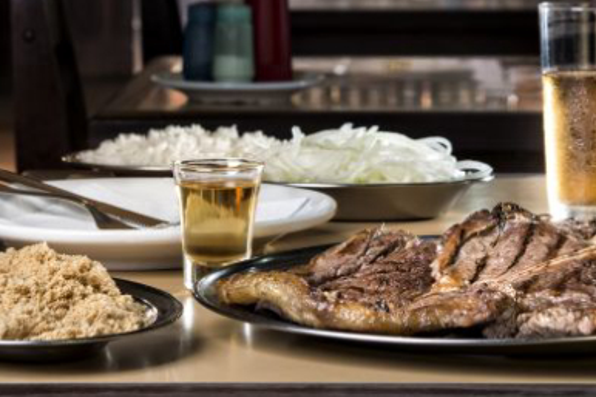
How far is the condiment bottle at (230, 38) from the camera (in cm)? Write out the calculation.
Edges: (234, 2), (234, 82)
Actual size ≈ 11.2 cm
Size in pixels = 82 − 2 = 80 px
Focal length ≈ 1680 px
Depth = focal length × actual size ÷ size in pixels = 1680 × 11.2 ÷ 80 = 235.2 cm
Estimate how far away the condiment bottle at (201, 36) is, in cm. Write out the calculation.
Edges: (201, 1), (196, 81)
Actual size ≈ 11.2 cm
Size in pixels = √((201 − 196)² + (81 − 1)²) = 80 px
Depth = focal length × actual size ÷ size in pixels = 1680 × 11.2 ÷ 80 = 235.2 cm
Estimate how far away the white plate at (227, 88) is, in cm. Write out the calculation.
Edges: (153, 82), (318, 83)
Actual size ≈ 22.6 cm
Size in pixels = √((318 − 153)² + (83 − 82)²) = 165 px
Depth = focal length × actual size ÷ size in pixels = 1680 × 22.6 ÷ 165 = 230.1 cm
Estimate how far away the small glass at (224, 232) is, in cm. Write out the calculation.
Edges: (192, 159), (192, 290)
Actual size ≈ 8.5 cm
Size in pixels = 290 − 159 = 131 px
Depth = focal length × actual size ÷ size in pixels = 1680 × 8.5 ÷ 131 = 109.0 cm
